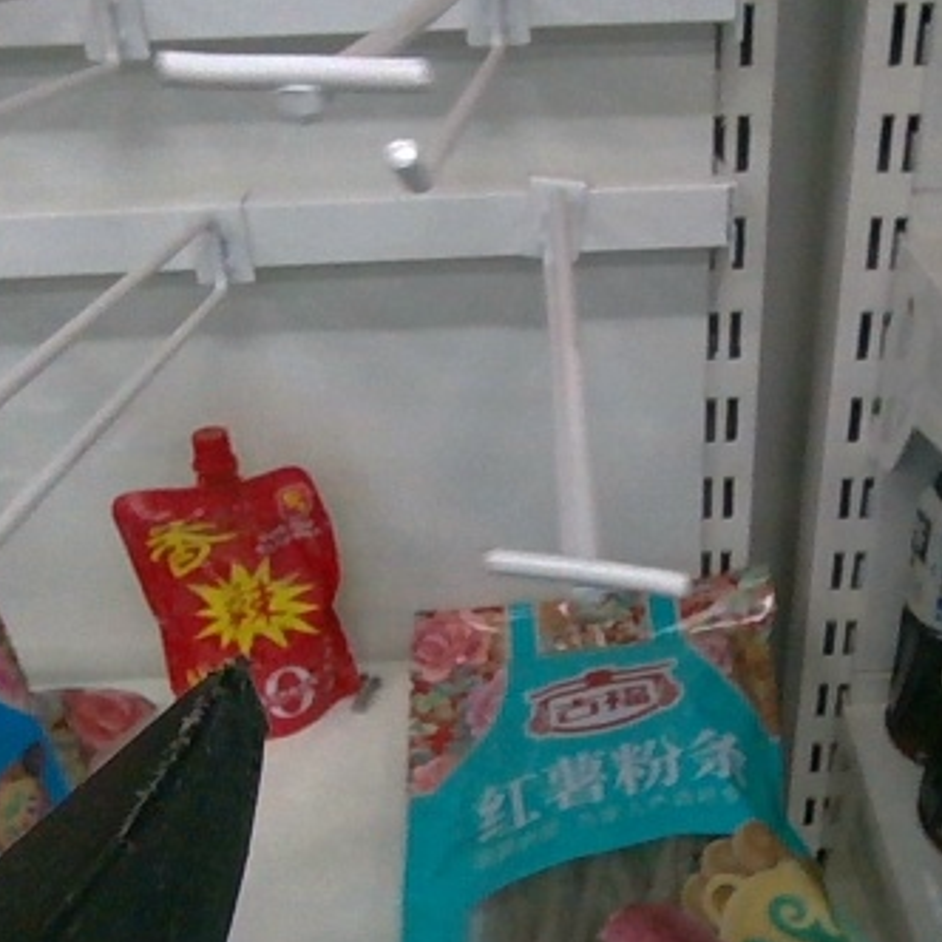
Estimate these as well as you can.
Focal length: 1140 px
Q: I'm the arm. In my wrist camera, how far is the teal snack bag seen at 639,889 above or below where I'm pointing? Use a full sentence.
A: Viewed through the wrist-mounted camera, the teal snack bag seen at 639,889 is displaced vertically from the gripper's boresight by 30.3 cm down.
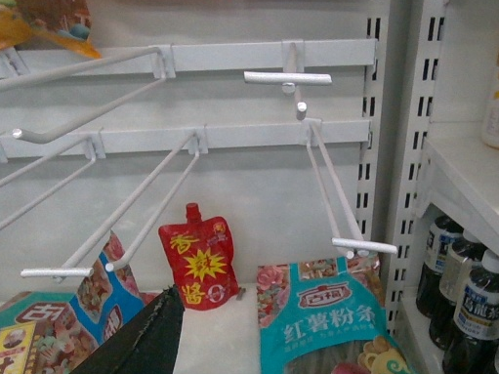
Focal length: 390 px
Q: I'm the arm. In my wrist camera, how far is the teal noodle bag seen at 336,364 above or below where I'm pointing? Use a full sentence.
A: Viewed through the wrist-mounted camera, the teal noodle bag seen at 336,364 is displaced vertically from the gripper's boresight by 30.7 cm down.
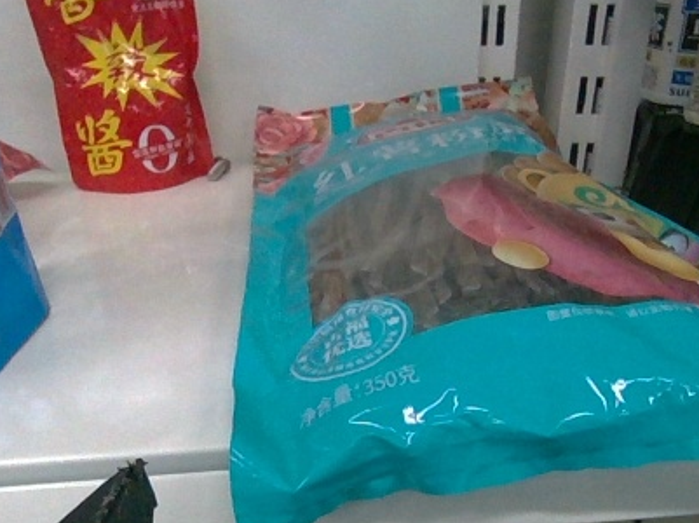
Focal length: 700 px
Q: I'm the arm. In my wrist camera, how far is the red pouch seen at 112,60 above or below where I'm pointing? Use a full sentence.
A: Viewed through the wrist-mounted camera, the red pouch seen at 112,60 is displaced vertically from the gripper's boresight by 0.1 cm up.
